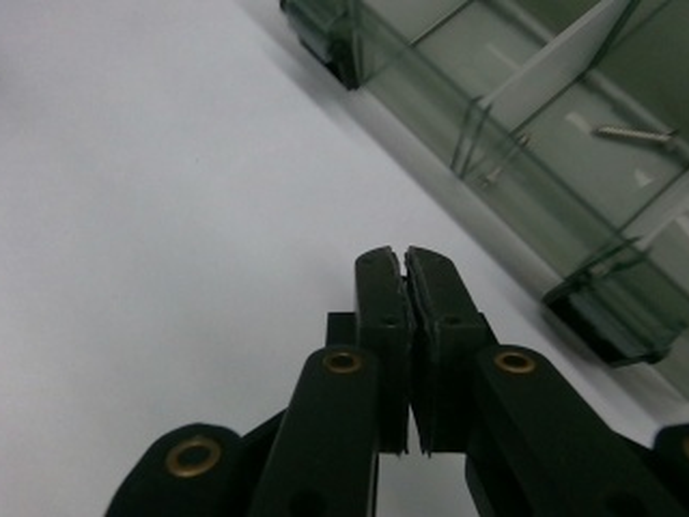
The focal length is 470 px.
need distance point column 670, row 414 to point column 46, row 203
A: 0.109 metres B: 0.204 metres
B
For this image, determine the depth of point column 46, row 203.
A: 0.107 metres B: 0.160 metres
B
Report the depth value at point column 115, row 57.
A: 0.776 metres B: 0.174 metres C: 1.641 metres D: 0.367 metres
B
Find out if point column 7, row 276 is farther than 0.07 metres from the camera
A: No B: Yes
B
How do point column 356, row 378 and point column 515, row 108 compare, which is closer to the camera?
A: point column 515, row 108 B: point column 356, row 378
B
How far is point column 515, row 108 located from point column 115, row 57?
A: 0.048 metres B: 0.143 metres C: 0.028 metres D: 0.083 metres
B
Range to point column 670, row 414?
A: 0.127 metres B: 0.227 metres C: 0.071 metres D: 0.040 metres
A
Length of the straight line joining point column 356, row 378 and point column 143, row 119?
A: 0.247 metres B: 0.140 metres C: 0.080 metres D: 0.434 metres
B
